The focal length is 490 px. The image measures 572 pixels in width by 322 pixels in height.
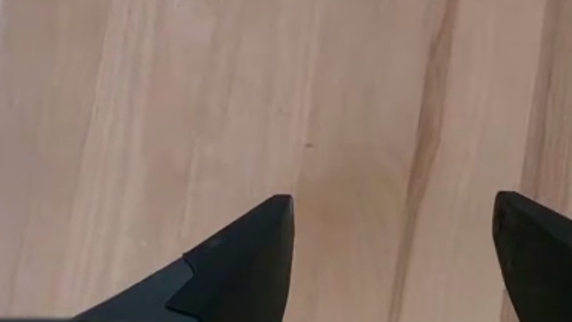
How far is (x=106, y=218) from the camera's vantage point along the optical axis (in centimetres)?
21.8

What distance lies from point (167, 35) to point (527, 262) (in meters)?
0.176

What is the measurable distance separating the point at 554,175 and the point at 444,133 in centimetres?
5.0

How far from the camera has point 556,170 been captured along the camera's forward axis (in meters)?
0.194

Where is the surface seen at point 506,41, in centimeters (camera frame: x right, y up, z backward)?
(9.4, 5.1, -19.6)

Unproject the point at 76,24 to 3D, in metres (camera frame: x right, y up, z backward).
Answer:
(-0.090, 0.059, -0.219)

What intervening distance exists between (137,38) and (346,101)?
3.69 inches

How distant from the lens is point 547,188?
0.639 feet

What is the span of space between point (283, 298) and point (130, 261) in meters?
0.136

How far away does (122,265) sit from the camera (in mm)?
217

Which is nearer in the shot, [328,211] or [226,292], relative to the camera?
[226,292]

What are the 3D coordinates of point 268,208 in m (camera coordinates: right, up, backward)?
(-0.003, -0.009, -0.095)

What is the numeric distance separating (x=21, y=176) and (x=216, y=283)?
18.5 centimetres

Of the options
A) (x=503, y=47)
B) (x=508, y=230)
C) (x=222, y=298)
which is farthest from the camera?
(x=503, y=47)

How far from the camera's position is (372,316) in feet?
0.671

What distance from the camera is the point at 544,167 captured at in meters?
0.195

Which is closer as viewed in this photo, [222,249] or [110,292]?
[222,249]

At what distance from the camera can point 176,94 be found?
21.4 centimetres

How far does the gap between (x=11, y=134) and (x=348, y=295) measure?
159 millimetres

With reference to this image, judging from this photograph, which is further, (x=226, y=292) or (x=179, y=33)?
(x=179, y=33)

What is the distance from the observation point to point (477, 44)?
198mm

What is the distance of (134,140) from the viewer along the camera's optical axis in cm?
21.6

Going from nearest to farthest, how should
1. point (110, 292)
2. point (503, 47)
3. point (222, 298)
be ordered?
point (222, 298) → point (503, 47) → point (110, 292)
